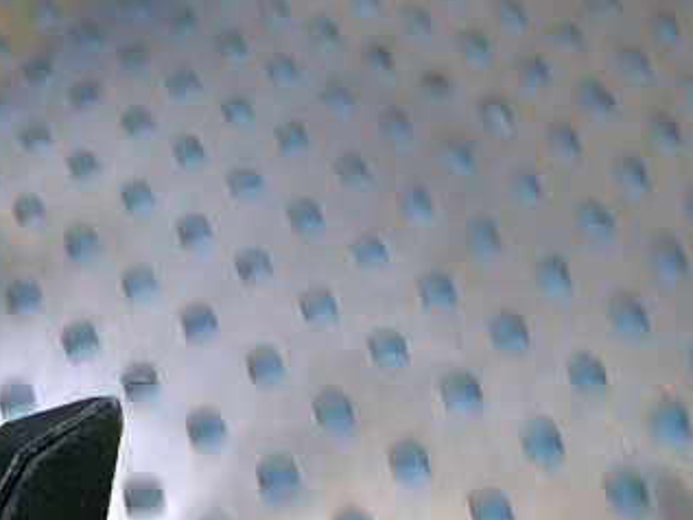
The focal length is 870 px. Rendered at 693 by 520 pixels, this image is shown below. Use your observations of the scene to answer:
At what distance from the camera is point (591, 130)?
177 millimetres

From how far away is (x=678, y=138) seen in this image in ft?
0.57

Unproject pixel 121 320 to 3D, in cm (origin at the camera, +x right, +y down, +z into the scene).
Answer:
(-4.0, 1.1, 15.1)

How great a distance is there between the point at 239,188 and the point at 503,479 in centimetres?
7.6

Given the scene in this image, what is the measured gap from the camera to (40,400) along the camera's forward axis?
141 mm

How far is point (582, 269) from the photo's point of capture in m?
0.15

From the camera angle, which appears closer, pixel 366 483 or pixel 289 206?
pixel 366 483

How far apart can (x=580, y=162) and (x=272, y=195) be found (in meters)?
0.06

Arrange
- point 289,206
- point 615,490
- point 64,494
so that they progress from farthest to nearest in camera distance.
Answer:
point 289,206, point 615,490, point 64,494

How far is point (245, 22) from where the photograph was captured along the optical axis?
201 mm

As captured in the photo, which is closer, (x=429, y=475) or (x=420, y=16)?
(x=429, y=475)

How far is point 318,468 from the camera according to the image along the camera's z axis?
0.435ft

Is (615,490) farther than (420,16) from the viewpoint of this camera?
No

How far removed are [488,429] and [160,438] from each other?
5.3 centimetres

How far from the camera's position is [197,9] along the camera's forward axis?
0.673 ft

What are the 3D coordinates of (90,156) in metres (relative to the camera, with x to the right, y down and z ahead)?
(-0.053, -0.021, 0.176)

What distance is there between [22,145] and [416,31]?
89 millimetres

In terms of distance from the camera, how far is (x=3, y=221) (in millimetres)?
165

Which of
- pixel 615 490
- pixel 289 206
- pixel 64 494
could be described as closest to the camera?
pixel 64 494

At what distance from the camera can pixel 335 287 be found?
15.4 centimetres

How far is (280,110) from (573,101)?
0.06 meters

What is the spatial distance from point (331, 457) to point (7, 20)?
0.448 feet

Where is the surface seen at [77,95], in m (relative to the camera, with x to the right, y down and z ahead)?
(-0.059, -0.036, 0.188)
